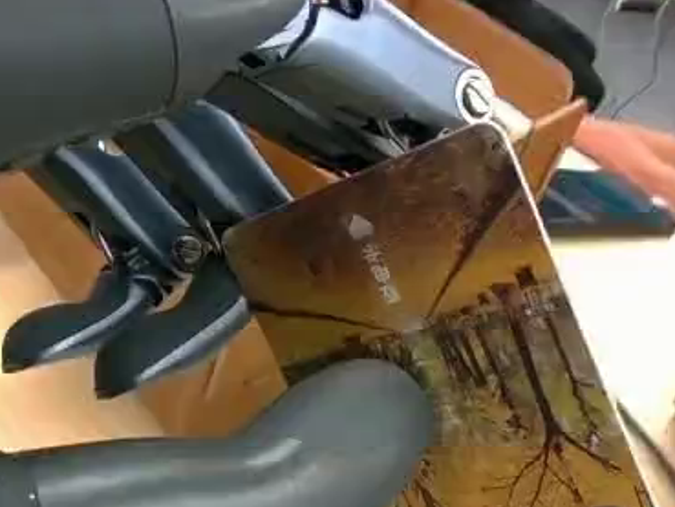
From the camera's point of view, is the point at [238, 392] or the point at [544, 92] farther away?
The point at [544, 92].
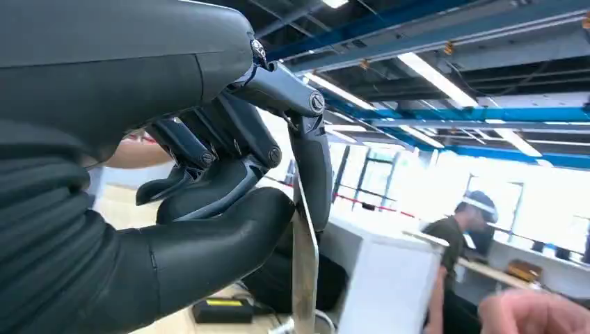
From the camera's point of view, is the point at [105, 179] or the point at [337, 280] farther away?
The point at [105, 179].
